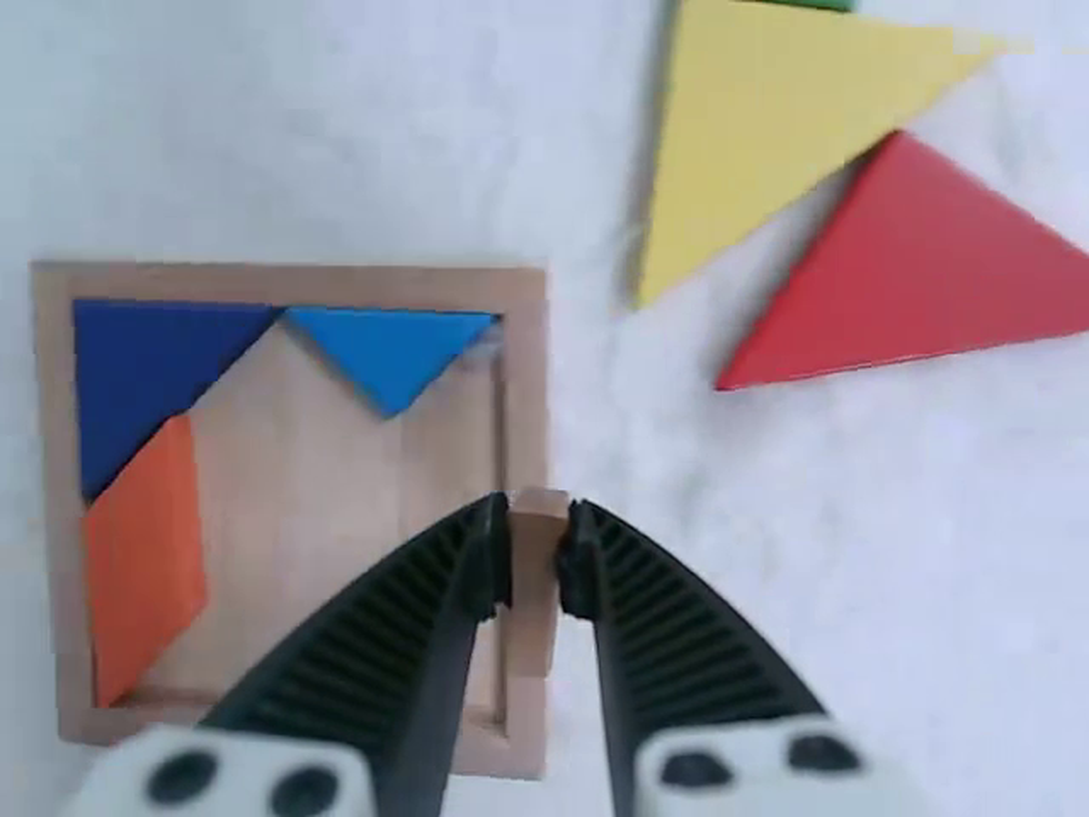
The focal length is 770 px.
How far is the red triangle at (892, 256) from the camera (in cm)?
16.9
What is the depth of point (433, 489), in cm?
19.0
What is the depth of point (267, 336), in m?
0.190
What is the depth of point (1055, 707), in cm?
18.6
